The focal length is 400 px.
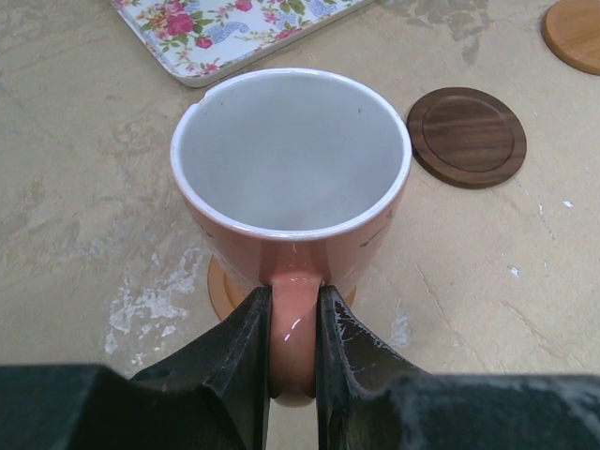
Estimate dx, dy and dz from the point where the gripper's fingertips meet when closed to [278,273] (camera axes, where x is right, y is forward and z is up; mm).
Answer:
(-6, -16, 11)

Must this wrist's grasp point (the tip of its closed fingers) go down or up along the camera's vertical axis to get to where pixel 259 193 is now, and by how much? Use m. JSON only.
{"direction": "up", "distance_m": 0.041}

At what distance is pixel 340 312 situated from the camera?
0.370ft

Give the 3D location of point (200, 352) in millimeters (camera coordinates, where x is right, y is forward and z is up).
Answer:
(-21, 87, -27)

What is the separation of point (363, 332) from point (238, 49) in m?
0.294

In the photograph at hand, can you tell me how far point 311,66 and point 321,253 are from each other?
24.5cm

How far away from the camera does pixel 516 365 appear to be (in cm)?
23.0

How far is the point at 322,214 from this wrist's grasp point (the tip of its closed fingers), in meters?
0.053

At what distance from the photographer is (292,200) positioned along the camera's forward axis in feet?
0.618

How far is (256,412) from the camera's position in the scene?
3.63 inches

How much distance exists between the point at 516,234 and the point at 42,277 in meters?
0.304

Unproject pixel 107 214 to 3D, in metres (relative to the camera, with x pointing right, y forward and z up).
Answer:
(-0.126, 0.269, 0.007)

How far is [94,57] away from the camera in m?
0.327

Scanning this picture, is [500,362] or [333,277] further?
[500,362]

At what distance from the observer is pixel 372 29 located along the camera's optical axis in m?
0.346

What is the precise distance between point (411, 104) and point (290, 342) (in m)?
0.249

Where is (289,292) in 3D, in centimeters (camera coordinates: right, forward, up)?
(-0.3, 12.8, -2.1)

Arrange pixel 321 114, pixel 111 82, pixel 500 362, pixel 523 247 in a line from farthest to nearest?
pixel 111 82
pixel 523 247
pixel 500 362
pixel 321 114

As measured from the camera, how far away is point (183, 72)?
318 mm

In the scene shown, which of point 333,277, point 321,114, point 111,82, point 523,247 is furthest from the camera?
point 111,82

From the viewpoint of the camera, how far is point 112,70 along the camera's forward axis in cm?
32.2

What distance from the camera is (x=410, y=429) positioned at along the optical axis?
0.030 meters

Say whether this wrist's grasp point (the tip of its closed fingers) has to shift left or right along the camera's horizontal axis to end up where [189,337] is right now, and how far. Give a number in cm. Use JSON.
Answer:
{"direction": "left", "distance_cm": 6.3}

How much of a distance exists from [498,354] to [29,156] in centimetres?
33.5

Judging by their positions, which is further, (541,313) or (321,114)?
(541,313)

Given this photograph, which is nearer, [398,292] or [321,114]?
[321,114]

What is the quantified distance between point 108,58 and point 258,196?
231 mm
